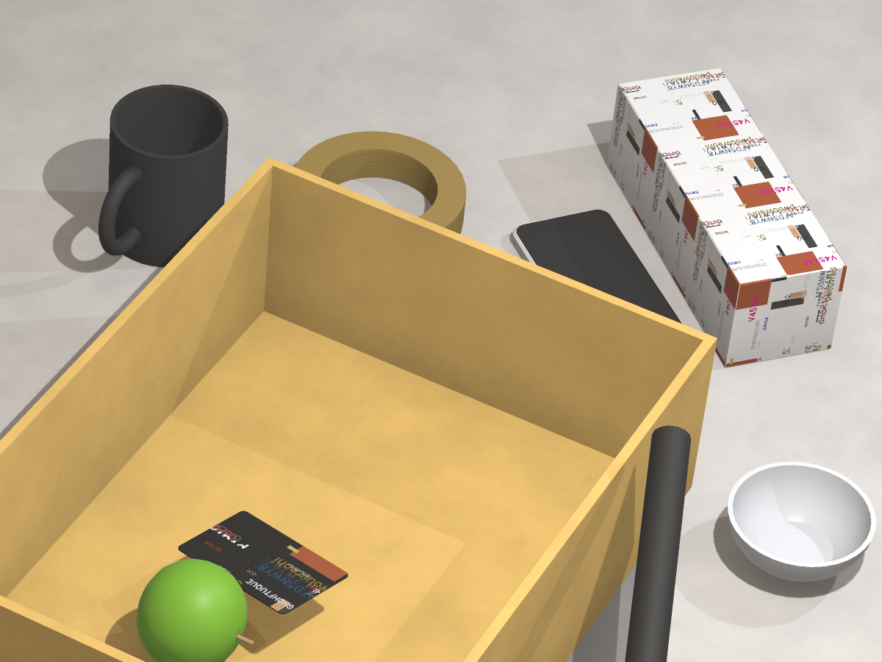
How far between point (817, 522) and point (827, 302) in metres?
0.164

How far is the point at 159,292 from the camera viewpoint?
84.09 inches

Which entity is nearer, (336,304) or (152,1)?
(336,304)

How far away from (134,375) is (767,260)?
1.328ft

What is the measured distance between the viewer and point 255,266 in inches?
88.93

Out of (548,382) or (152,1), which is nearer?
(548,382)

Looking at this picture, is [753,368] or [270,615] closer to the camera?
[270,615]

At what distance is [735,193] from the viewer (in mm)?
2318

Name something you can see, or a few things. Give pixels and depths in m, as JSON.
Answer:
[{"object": "card", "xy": [264, 561], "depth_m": 2.091}, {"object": "box", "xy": [725, 217], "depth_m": 2.300}]

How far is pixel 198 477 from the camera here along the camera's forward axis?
2.185m

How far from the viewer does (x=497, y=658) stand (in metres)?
1.965

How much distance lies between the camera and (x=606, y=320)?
216.3 cm

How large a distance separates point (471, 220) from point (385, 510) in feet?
0.919

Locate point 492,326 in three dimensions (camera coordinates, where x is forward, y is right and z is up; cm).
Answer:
(221.1, 3.1, 0.3)

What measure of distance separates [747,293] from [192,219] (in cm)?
35.0

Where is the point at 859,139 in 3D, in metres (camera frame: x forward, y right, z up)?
(2.482, 0.282, 0.129)

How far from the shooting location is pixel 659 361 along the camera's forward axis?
216.1cm

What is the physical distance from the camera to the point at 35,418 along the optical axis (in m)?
2.044
